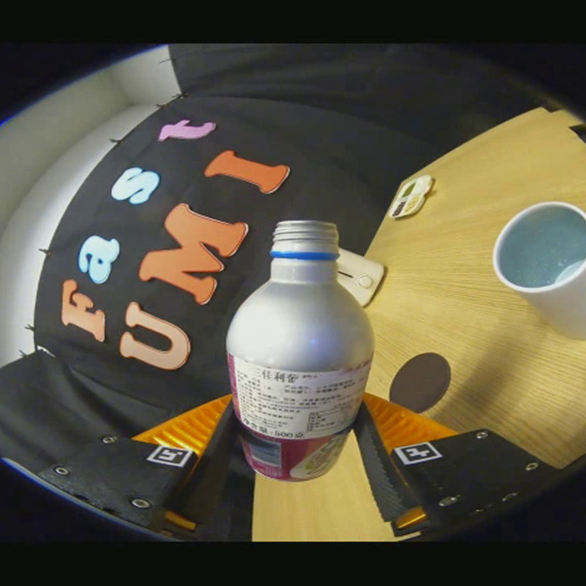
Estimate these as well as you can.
How far should the jaws open to grab the silver bottle seen at (299,342)?
2.4 inches
Which is closer: the tabletop seen at (475,342), the wooden table seen at (491,383)?
the wooden table
Order the round dark coaster seen at (420,382) and the silver bottle seen at (299,342) by distance to the camera: which is closest?
the silver bottle
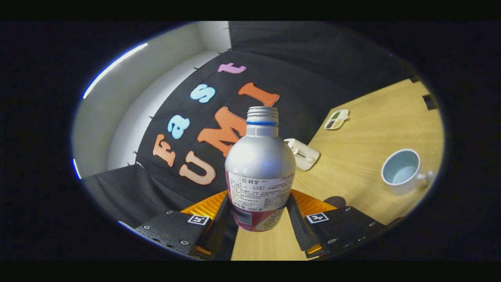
How far should the jaws open to grab the bottle seen at (260,172)?
2.4 inches
Which is closer: the bottle seen at (260,172), the small white dish seen at (336,119)?
the bottle
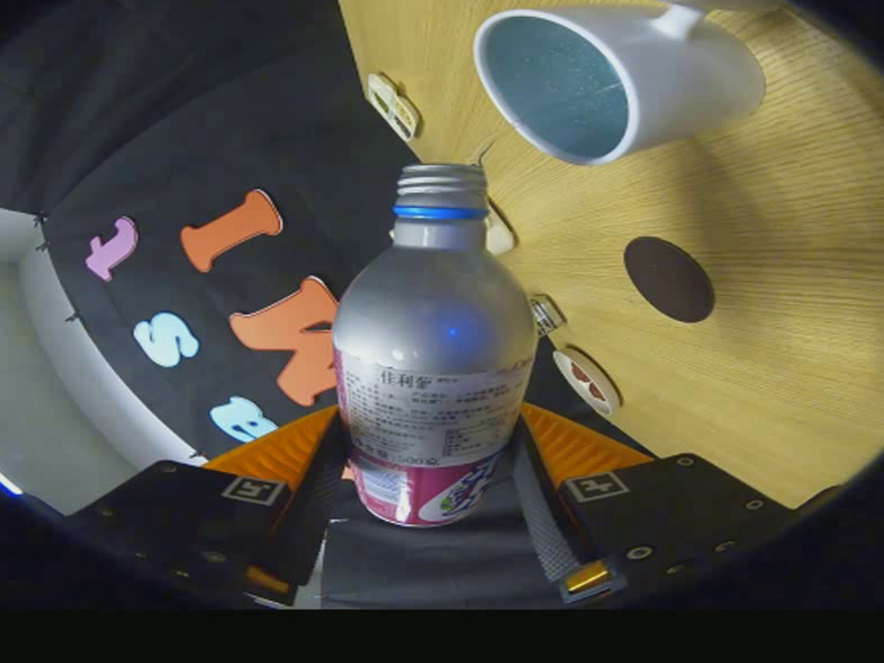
How far should the jaws open to grab the silver aluminium bottle seen at (432,332)?
2.4 inches
Which is closer: the dark brown round coaster seen at (670,279), the silver aluminium bottle seen at (432,332)?
the silver aluminium bottle
